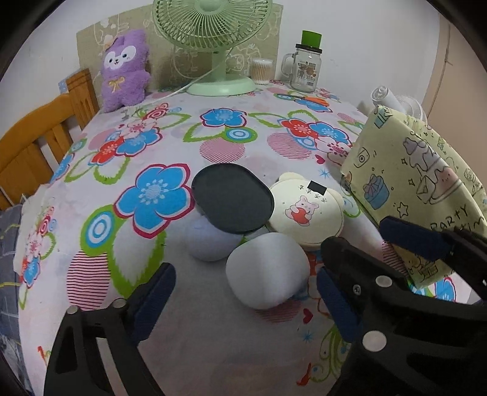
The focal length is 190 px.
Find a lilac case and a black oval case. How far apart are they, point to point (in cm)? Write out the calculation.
Lilac case: at (210, 244), depth ≈ 13.0 cm
Black oval case: at (233, 201), depth ≈ 14.5 cm
Offset in the image plane ≈ 3.4 cm
Depth offset = 14.5 − 13.0 = 1.5 cm
Total distance = √(offset in the image plane² + depth offset²) = √(3.4² + 1.5²) = 3.7 cm
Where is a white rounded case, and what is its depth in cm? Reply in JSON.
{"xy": [268, 270], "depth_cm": 11.1}
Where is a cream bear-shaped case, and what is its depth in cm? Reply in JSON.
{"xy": [307, 210], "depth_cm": 15.2}
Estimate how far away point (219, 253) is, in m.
0.13
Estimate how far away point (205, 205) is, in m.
0.14
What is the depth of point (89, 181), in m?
0.17
